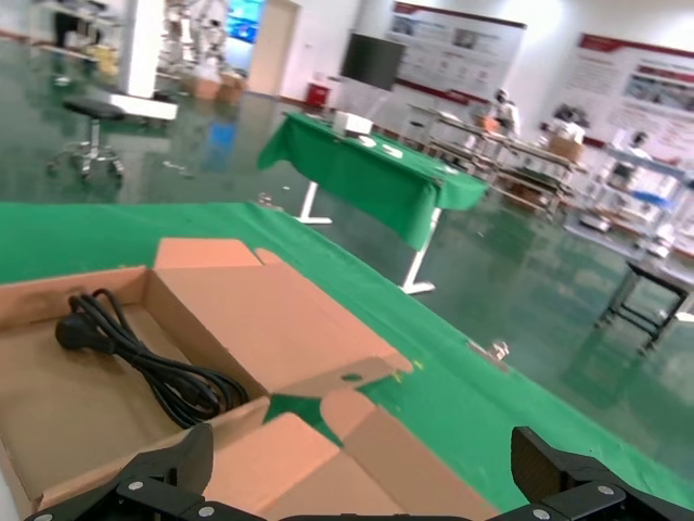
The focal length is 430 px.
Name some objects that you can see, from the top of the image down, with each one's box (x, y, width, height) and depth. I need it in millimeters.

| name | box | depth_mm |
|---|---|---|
| wall poster board | [386, 2, 140, 101] | 5422 |
| black television screen | [340, 34, 64, 57] | 5630 |
| wall poster board | [551, 34, 143, 133] | 4509 |
| brown cardboard box | [218, 73, 29, 31] | 5966 |
| brown cardboard box | [183, 75, 38, 26] | 5770 |
| red bin | [306, 82, 25, 27] | 6050 |
| black rolling stool | [47, 97, 78, 82] | 3017 |
| white box | [333, 112, 40, 24] | 2422 |
| green covered table | [258, 114, 229, 180] | 1991 |
| black rolling stool | [408, 120, 18, 31] | 5707 |
| brown cardboard box | [548, 136, 35, 27] | 4663 |
| green covered table | [0, 203, 694, 308] | 527 |
| open cardboard box | [0, 239, 411, 278] | 500 |
| black stool | [595, 262, 99, 91] | 2602 |
| black power cable | [55, 289, 193, 140] | 385 |
| brown cardboard box | [44, 390, 452, 131] | 306 |

